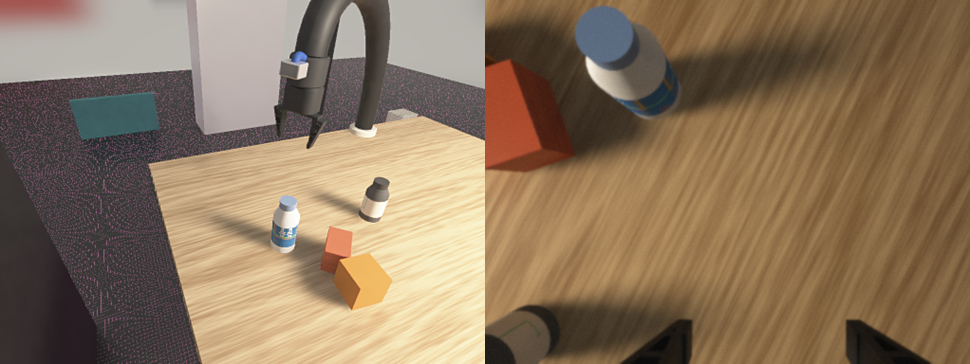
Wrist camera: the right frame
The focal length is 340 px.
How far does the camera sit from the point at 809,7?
0.290 metres

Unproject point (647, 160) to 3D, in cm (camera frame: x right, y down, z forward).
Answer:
(-6.7, -1.8, 29.1)

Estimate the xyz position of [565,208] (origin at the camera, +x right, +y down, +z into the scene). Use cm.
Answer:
(-13.4, 2.2, 29.2)

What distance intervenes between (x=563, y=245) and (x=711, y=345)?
14.9cm

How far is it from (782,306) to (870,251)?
0.292 feet

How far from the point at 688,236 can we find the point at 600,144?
106 mm

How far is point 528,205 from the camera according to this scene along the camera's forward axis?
29.3cm

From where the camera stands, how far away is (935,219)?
28.4cm

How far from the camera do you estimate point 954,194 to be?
28.4 centimetres

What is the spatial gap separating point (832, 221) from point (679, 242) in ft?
0.430

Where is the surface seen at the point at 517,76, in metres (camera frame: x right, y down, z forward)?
(-0.144, -0.073, 0.246)

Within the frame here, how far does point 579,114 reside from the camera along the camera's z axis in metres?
0.293

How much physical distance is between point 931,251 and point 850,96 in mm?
152

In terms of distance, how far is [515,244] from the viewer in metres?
0.292

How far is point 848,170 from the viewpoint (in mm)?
287

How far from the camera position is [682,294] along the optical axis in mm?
288

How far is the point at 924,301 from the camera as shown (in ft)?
0.929

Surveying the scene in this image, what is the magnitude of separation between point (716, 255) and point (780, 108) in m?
0.136
